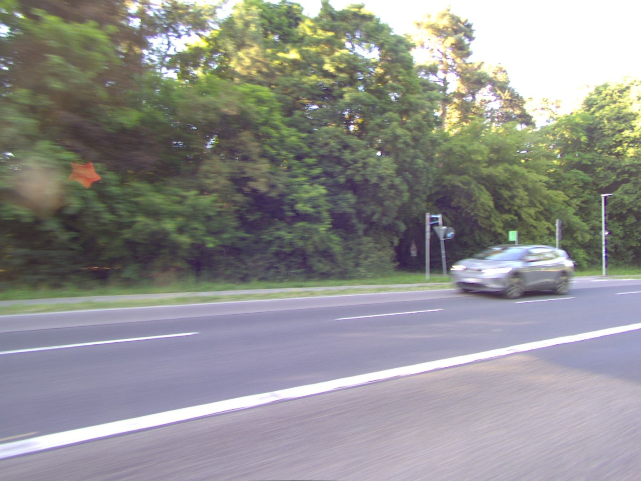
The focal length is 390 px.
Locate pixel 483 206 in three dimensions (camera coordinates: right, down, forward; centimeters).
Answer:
(1228, -247, 3065)

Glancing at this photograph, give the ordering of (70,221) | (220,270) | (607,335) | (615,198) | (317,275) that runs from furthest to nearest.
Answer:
1. (615,198)
2. (317,275)
3. (220,270)
4. (70,221)
5. (607,335)

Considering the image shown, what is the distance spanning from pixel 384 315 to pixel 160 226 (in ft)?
28.6

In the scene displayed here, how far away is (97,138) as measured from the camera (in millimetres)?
14082

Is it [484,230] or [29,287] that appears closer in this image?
[29,287]

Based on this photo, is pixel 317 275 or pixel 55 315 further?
pixel 317 275

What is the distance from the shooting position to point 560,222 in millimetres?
30569

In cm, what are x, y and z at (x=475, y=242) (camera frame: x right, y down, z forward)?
(1200, 18, 3135)

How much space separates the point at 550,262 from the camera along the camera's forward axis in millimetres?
13340

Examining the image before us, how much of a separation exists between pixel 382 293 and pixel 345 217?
8.47m

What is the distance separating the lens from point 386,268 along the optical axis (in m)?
21.8

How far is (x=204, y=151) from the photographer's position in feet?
51.0

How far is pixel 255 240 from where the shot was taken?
17.5 metres

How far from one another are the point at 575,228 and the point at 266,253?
24791mm

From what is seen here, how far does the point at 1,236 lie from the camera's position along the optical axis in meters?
11.1

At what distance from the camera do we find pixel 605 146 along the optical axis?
3314 centimetres

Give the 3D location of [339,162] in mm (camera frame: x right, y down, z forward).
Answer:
(980, -3841, 20491)

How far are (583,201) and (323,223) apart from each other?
27420mm

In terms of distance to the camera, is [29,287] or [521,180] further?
[521,180]

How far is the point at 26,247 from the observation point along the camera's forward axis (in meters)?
11.4

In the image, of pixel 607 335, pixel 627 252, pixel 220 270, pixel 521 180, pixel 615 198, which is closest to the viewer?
pixel 607 335

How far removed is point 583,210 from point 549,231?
5.94 m

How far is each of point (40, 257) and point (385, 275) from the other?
14.6 metres
